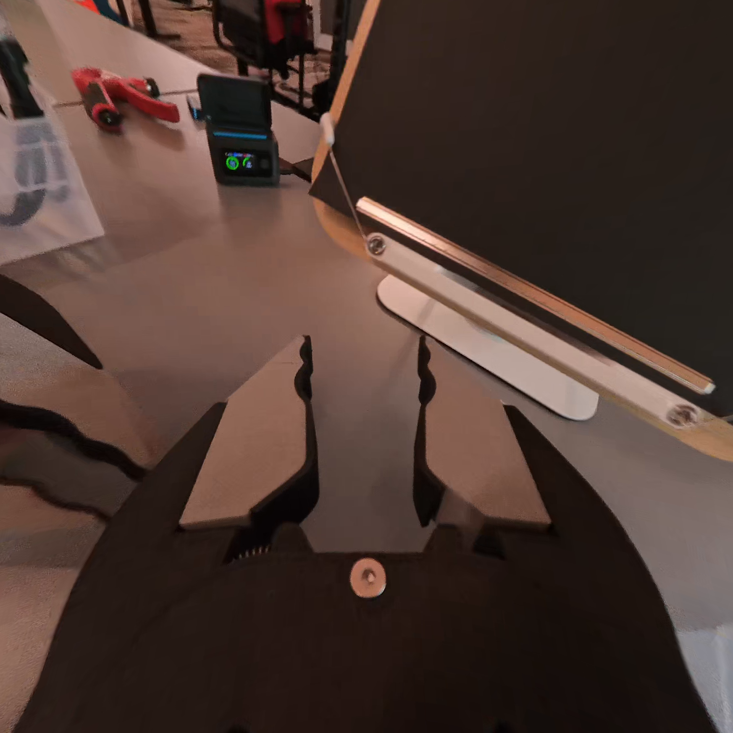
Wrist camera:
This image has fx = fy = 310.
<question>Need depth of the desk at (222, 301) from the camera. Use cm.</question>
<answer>26.6 centimetres</answer>
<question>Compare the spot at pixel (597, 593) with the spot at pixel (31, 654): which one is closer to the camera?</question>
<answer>the spot at pixel (597, 593)</answer>
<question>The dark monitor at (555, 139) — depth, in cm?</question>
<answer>15.7 centimetres</answer>
